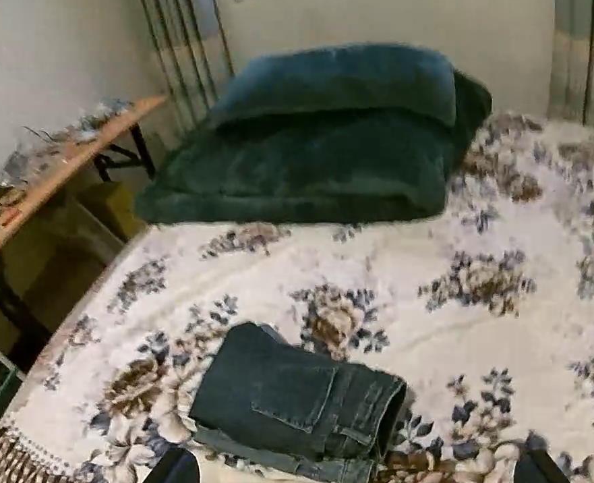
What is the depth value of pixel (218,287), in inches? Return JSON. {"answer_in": 33.7}
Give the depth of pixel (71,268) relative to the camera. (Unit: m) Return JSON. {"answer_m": 1.632}
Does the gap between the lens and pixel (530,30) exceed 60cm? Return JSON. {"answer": true}
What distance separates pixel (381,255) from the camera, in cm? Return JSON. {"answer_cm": 82.7}
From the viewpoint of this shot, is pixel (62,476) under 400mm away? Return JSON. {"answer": false}
